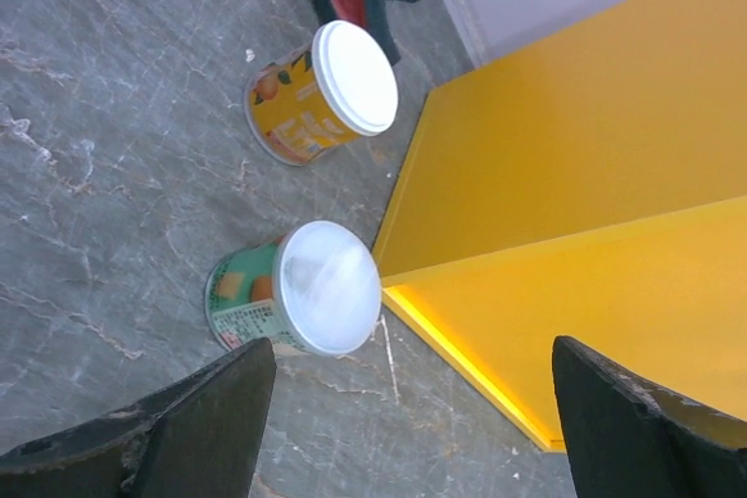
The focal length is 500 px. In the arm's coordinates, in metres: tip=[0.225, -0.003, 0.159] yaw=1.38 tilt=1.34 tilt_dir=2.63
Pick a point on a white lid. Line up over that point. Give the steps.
White lid: at (352, 67)
Spot straight below the gripper: (150, 384)
Error right in the image ≈ 0.051 m
Error up in the image ≈ 0.179 m
Image right, in the arm's axes = (cos(yaw), sin(yaw)) = (cos(1.38), sin(1.38)) = (0.190, 0.982)
Image up, in the arm's axes = (-sin(yaw), cos(yaw)) = (-0.982, 0.190)
Move = error right × image right + error up × image up = 0.051 × (0.190, 0.982) + 0.179 × (-0.982, 0.190) = (-0.166, 0.084) m
New position = tip + move = (0.225, -0.003) + (-0.166, 0.084) = (0.059, 0.081) m
Distance to move = √((-0.166)² + 0.084²) = 0.186 m
Lined up already (within 0.02 m)? 0.186 ≥ 0.02, so no
